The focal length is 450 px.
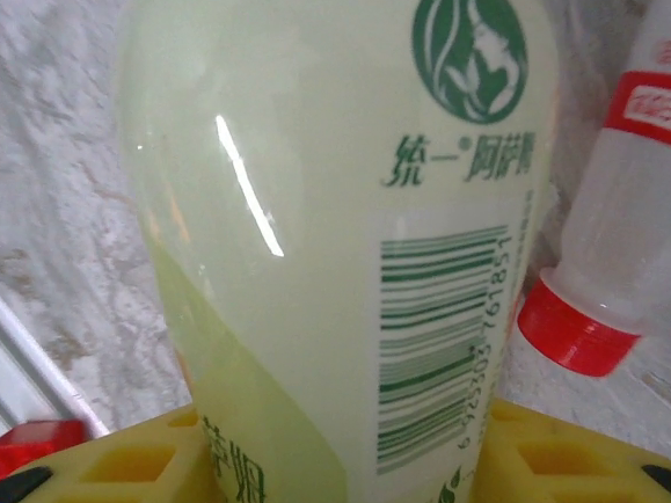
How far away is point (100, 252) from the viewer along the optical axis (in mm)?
179

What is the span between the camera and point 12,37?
166 millimetres

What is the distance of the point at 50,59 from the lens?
16.5 centimetres

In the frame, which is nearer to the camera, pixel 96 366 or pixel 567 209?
pixel 567 209

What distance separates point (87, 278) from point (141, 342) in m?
0.034

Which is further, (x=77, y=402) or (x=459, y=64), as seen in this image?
(x=77, y=402)

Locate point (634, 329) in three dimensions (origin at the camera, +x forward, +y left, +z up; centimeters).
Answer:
(11.6, -7.8, -2.0)

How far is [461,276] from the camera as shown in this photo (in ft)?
0.174

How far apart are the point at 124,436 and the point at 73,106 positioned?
0.461 ft

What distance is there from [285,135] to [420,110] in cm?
1.4

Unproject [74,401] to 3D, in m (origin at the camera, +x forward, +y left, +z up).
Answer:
(0.199, 0.115, -0.066)

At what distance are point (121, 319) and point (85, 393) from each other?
1.68 inches

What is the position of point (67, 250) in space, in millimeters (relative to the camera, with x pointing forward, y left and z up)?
(183, 108, 0)

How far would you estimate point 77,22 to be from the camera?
16.0 centimetres

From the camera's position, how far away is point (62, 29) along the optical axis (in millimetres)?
161

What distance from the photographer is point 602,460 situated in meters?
0.064

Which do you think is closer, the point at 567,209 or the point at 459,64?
the point at 459,64

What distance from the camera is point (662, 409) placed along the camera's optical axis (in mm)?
146

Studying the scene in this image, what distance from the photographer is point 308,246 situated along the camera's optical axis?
49 millimetres

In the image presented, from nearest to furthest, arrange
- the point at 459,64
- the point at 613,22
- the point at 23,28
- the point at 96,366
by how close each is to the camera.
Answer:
the point at 459,64
the point at 613,22
the point at 23,28
the point at 96,366

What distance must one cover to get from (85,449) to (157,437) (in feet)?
0.034

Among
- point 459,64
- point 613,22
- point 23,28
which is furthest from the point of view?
point 23,28

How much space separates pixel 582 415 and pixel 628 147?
3.76 inches
